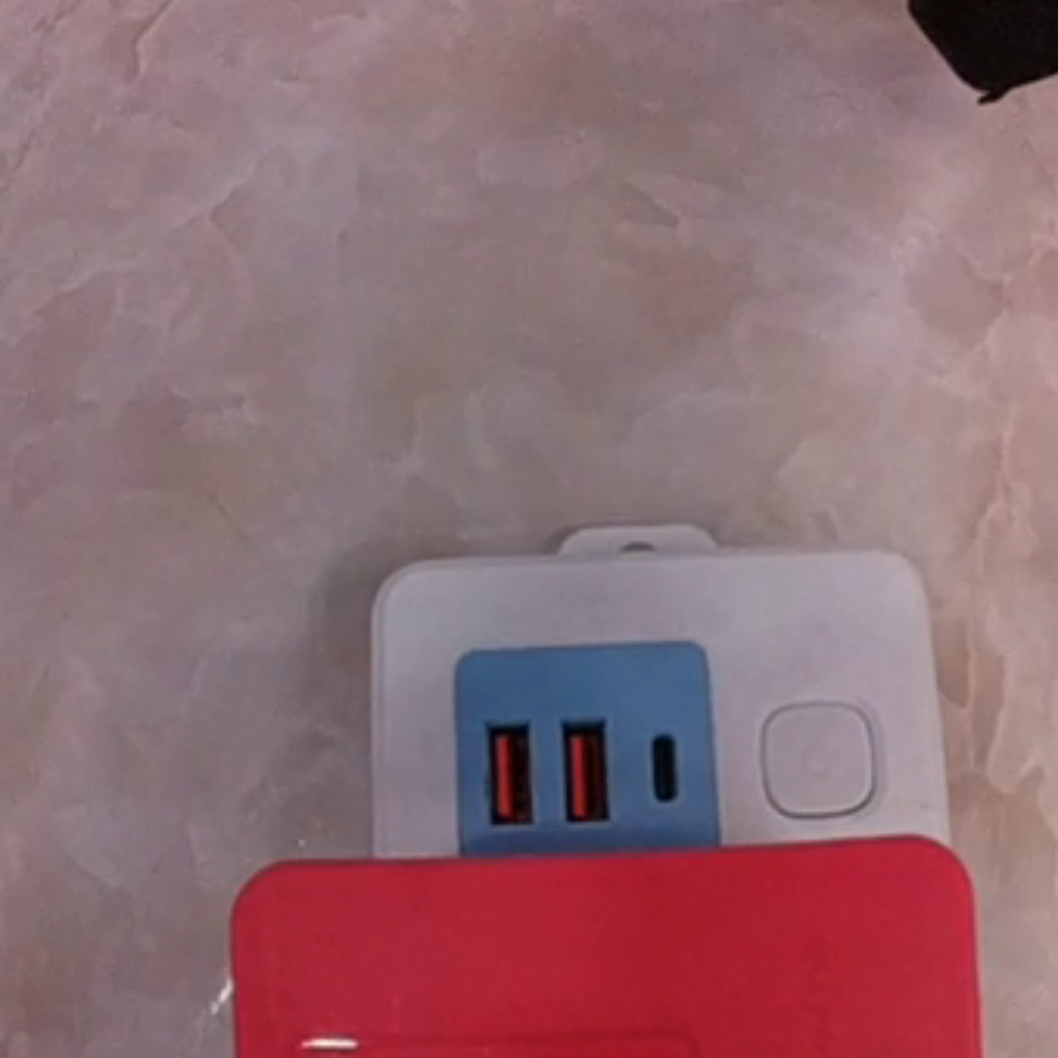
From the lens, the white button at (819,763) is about 144 millimetres away.
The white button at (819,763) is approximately 15 millimetres in width.
